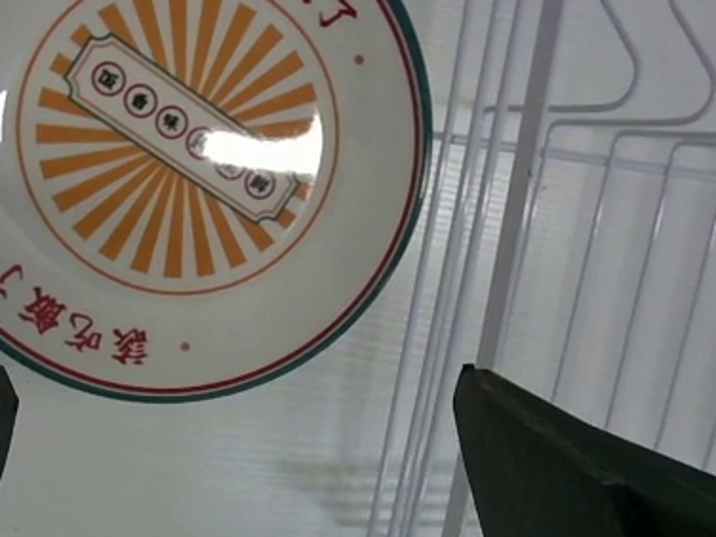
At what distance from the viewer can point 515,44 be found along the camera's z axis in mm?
323

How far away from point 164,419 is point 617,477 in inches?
9.70

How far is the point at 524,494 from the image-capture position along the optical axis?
11.3 centimetres

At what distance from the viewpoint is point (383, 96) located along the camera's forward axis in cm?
29.9

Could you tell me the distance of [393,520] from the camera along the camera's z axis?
0.351 m

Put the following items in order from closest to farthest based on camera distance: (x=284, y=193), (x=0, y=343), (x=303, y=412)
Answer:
(x=0, y=343)
(x=284, y=193)
(x=303, y=412)

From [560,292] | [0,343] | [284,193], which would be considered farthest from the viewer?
[560,292]

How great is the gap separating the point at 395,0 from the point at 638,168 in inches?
5.66

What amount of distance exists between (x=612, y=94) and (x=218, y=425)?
22.5 cm

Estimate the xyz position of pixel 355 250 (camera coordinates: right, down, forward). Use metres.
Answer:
(-0.002, -0.007, 0.314)

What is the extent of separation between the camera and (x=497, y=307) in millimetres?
344

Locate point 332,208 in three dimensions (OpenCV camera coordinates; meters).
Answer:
(-0.011, -0.025, 0.310)

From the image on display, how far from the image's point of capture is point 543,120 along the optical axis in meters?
0.334

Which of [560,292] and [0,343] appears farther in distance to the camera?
[560,292]

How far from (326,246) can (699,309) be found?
0.632 feet

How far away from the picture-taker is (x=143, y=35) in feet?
0.893

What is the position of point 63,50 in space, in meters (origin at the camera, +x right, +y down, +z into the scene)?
(-0.108, -0.080, 0.264)

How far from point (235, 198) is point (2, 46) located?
0.102 metres

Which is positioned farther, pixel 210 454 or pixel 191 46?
pixel 210 454

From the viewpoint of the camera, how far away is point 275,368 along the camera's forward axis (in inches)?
11.65

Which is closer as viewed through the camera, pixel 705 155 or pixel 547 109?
pixel 547 109

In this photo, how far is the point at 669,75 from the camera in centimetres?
35.1

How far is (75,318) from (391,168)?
0.139 metres
